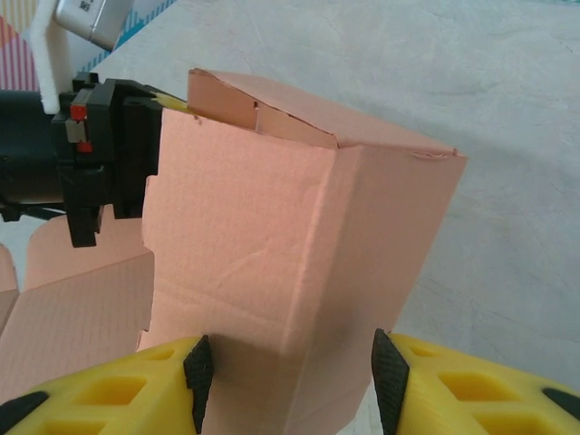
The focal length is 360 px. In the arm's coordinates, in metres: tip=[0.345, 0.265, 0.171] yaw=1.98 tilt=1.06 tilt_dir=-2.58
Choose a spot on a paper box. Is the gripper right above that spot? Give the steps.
Paper box: at (272, 236)
Where the gripper would land: (291, 353)
Error right in the image ≈ 0.002 m
Error up in the image ≈ 0.020 m
Image right, in the arm's axes = (cos(yaw), sin(yaw)) = (cos(1.98), sin(1.98)) = (-0.398, 0.917)
Image up, in the arm's axes = (-sin(yaw), cos(yaw)) = (-0.917, -0.398)
Move = error right × image right + error up × image up = 0.002 × (-0.398, 0.917) + 0.020 × (-0.917, -0.398) = (-0.019, -0.006) m
Goal = tip + move = (0.345, 0.265) + (-0.019, -0.006) = (0.326, 0.259) m
Distance to move = √((-0.019)² + (-0.006)²) = 0.01992 m
Lined up (within 0.02 m)? 0.01992 < 0.02, so yes
